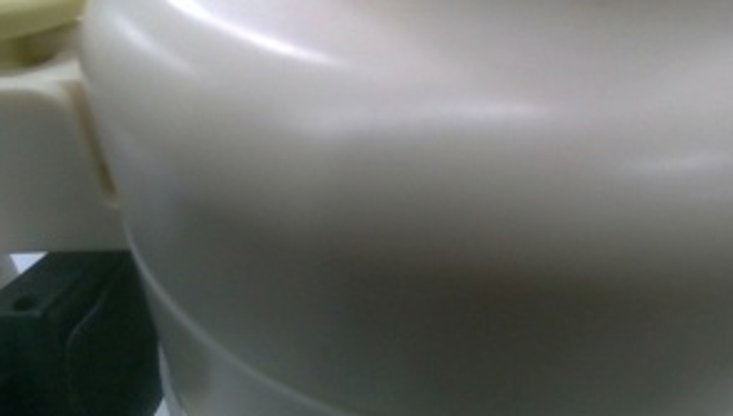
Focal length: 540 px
### Find the depth of the surface at (240, 215). Give it in inches. Roughly is fine.
2 in.

### The cream pot at (507, 185) and the surface at (71, 282): which of them is farther from the lens?
The surface at (71, 282).

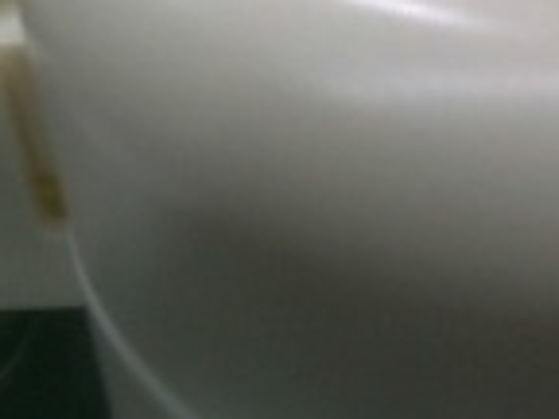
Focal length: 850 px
### Find the depth of the surface at (289, 188). Give it in inches. Roughly is fine.
2 in.

### The surface at (452, 281) and the surface at (5, 382): which of them is farther from the lens?
The surface at (5, 382).

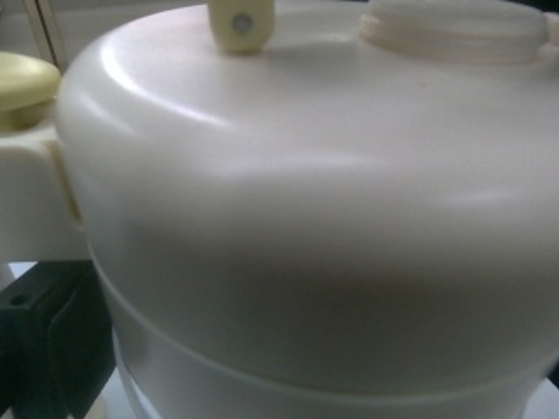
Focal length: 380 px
### Find the depth of the surface at (121, 184). Give it in inches. Roughly is fine.
2 in.

### The surface at (551, 220) and the surface at (133, 353): which of them is farther from the lens?
The surface at (133, 353).

